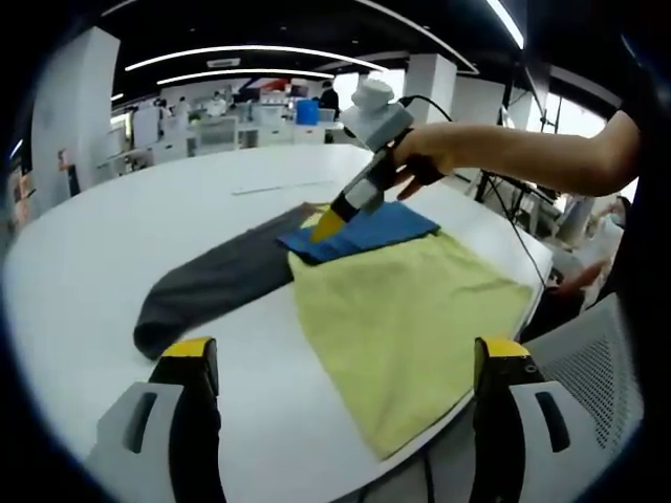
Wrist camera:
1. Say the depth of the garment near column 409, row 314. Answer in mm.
256 millimetres
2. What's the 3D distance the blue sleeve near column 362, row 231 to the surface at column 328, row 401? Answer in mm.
288 millimetres
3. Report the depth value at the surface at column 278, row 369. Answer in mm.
182 millimetres
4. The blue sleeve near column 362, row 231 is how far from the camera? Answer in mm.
394 millimetres
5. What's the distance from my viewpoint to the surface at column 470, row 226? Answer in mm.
501 millimetres
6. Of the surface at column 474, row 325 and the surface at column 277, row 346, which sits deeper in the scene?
the surface at column 474, row 325
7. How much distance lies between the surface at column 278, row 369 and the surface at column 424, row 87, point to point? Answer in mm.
4832 millimetres
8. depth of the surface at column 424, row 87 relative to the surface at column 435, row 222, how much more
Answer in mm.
2867 millimetres
